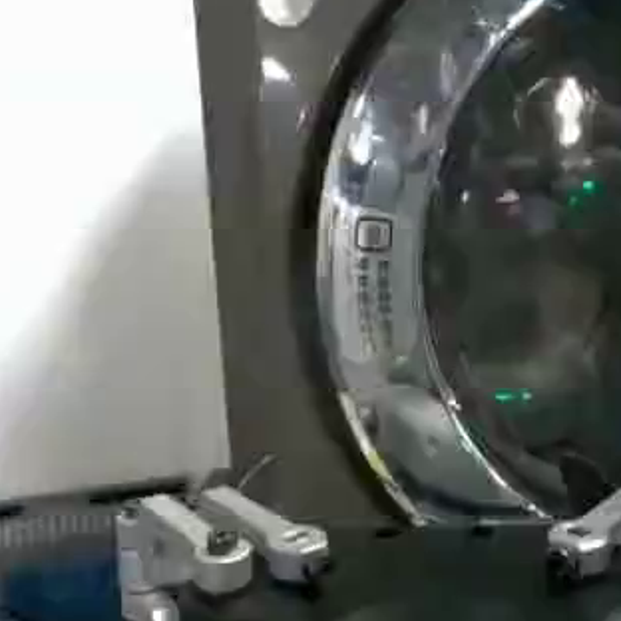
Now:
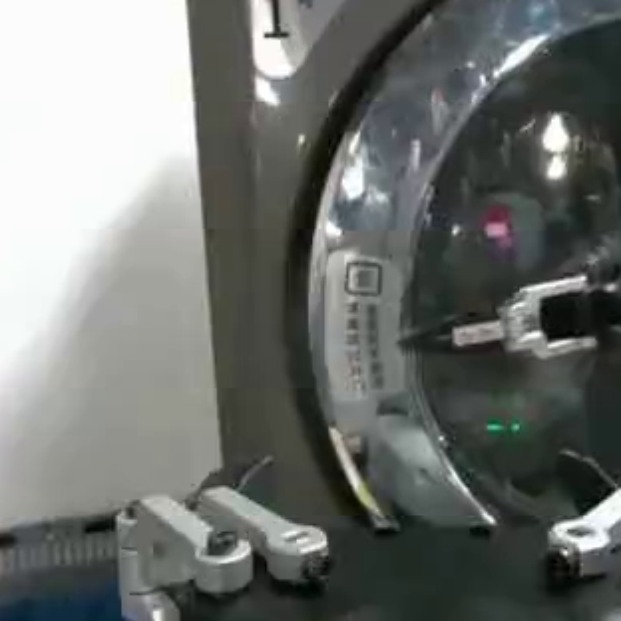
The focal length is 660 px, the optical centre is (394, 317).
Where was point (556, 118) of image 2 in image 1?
[570, 77]
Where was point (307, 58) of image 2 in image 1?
[315, 6]
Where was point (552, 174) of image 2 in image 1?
[565, 137]
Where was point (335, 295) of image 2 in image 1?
[344, 252]
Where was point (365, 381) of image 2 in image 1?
[375, 340]
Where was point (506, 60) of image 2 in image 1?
[521, 9]
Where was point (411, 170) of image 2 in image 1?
[422, 122]
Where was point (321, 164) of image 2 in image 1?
[329, 116]
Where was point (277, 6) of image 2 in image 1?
out of view
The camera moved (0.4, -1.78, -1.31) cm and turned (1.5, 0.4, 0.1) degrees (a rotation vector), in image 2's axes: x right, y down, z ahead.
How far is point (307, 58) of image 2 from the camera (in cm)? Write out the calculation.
Same point in image 1: (315, 6)
Lens distortion: small
Without the rotation = (315, 6) rotated by (-1.5, -0.4, -0.1) degrees = (311, 27)
Disparity in y = 27 − 58 = -31 px
Pixels from centre = 27 − 317 = -290 px
Depth = (focal length × move down − pixels from centre × move ahead) ÷ disparity = (660 × (-1.78) − (-290) × (-1.31)) ÷ (-31) = (-1174.8 − 379.9) ÷ (-31) = -1554.7 ÷ (-31) = 50.2 cm
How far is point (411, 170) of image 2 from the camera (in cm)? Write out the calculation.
Same point in image 1: (422, 122)
Lens distortion: small
Without the rotation = (422, 122) rotated by (-1.5, -0.4, -0.1) degrees = (417, 141)
Disparity in y = 141 − 170 = -29 px
Pixels from centre = 141 − 317 = -176 px
Depth = (focal length × move down − pixels from centre × move ahead) ÷ disparity = (660 × (-1.78) − (-176) × (-1.31)) ÷ (-29) = (-1174.8 − 230.56) ÷ (-29) = -1405.36 ÷ (-29) = 48.5 cm
